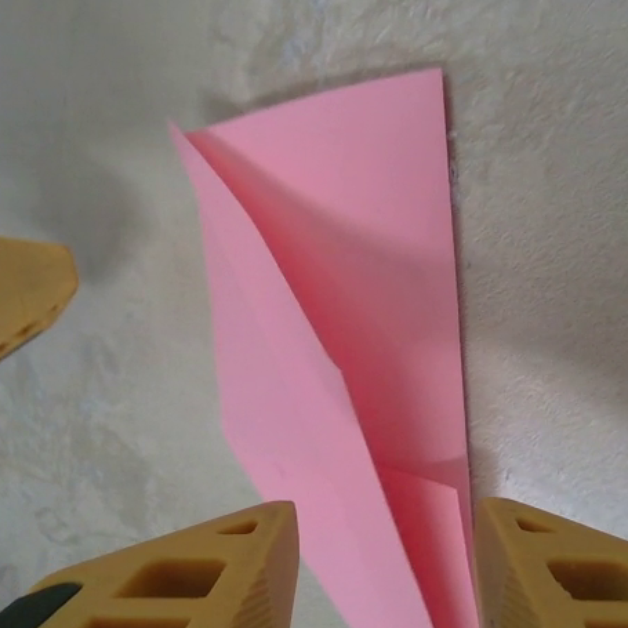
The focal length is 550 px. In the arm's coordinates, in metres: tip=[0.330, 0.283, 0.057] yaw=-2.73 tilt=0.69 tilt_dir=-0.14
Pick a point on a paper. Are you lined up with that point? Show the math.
Paper: pixel (322, 189)
Going straight down, the gripper lands at: (497, 450)
Error right in the picture: about -0.053 m
Error up in the picture: about 0.064 m
Picture right, in the arm's axes = (cos(yaw), sin(yaw)) = (cos(-2.73), sin(-2.73)) = (-0.916, -0.400)
Picture up, in the arm's axes = (-sin(yaw), cos(yaw)) = (0.400, -0.916)
Move = error right * picture right + error up * picture up = -0.053 * (-0.916, -0.400) + 0.064 * (0.400, -0.916) = (0.074, -0.037) m
New position = tip + move = (0.330, 0.283) + (0.074, -0.037) = (0.404, 0.246) m
Length of the move = sqrt(0.074^2 + (-0.037)^2) = 0.083 m
Lined up (within 0.02 m)? 0.083 >= 0.02, so no
